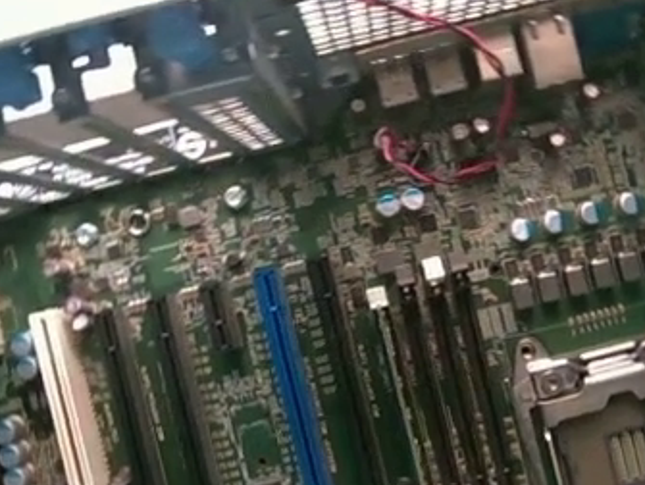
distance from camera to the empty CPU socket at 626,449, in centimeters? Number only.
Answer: 27.5
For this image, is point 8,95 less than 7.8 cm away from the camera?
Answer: no
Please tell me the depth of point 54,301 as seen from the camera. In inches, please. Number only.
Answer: 11.8
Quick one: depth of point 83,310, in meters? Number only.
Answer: 0.290
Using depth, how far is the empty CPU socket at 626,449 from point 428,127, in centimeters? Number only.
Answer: 14.3
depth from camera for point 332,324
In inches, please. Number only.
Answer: 11.0
